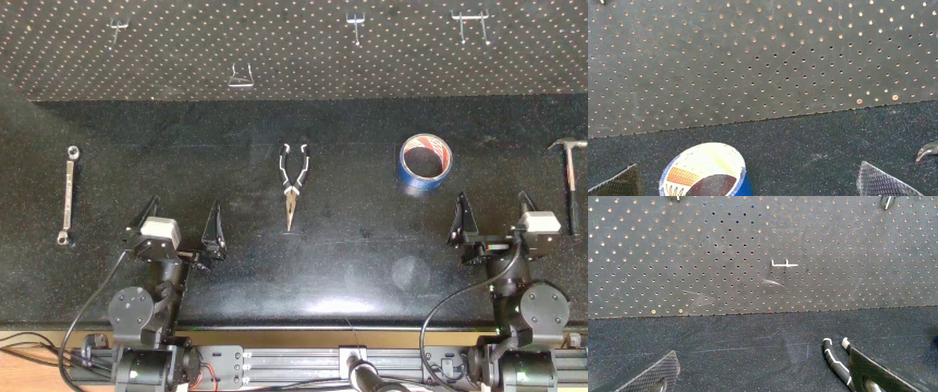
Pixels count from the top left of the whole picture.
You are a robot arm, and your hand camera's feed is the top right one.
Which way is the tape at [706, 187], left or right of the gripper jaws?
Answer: Left.
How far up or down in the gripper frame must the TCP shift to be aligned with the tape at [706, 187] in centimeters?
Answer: 15.6 centimeters down.
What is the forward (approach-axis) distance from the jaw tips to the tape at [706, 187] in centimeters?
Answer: 11.9 centimeters.
